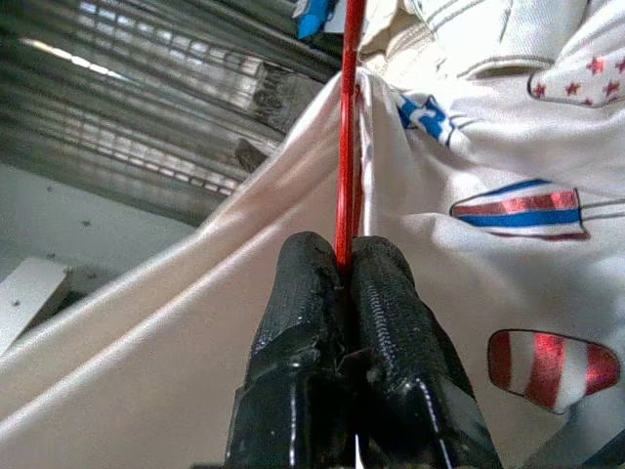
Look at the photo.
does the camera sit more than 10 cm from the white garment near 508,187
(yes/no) yes
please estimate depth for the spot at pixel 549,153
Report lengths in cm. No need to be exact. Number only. 17
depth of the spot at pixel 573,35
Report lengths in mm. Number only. 153
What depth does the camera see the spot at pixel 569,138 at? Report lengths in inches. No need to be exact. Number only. 6
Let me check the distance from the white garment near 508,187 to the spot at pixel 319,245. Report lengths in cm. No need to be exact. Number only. 14
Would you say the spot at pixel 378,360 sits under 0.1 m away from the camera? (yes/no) yes
